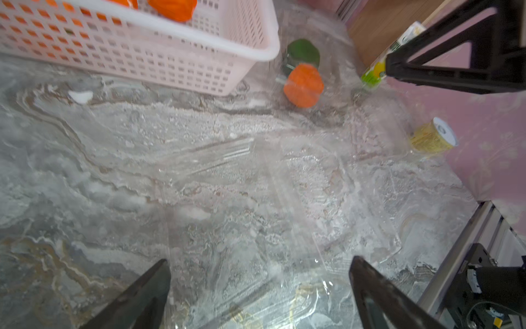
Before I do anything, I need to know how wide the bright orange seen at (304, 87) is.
0.061 m.
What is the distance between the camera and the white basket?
0.196 m.
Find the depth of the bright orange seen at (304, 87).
0.303 m.
